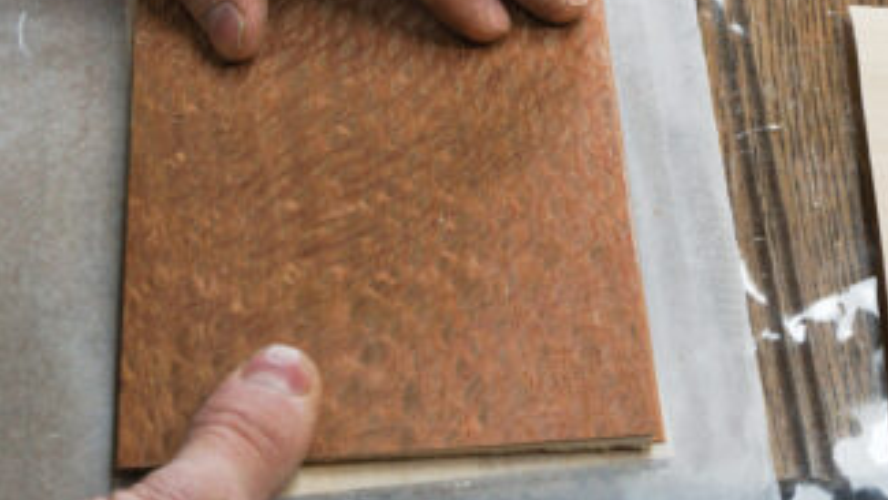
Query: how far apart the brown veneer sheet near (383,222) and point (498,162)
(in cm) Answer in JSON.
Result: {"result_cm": 3.5}
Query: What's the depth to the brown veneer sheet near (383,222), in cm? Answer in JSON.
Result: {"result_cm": 55.2}
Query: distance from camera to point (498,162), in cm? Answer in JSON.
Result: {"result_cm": 56.3}
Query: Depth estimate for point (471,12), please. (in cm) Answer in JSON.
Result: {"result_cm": 58.0}
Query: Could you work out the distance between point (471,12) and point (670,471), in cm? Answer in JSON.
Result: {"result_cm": 13.5}
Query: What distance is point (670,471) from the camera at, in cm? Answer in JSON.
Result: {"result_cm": 54.0}
